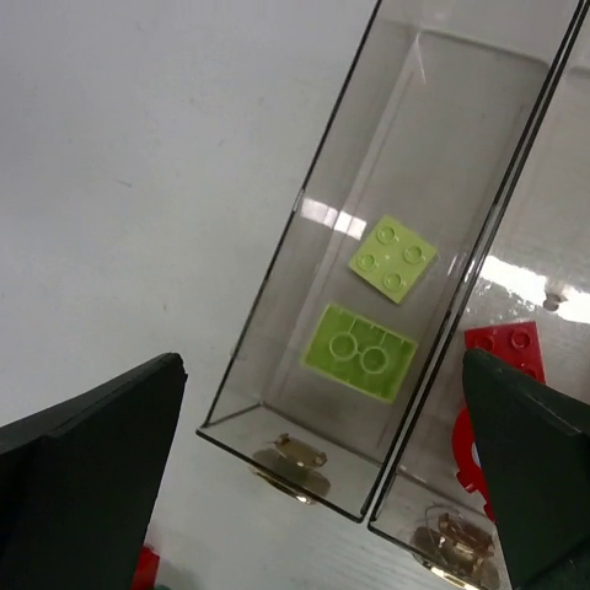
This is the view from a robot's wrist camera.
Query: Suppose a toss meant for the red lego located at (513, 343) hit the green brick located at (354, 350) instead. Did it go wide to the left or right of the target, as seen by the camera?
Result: left
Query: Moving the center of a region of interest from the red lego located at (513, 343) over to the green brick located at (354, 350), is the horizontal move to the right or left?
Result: left
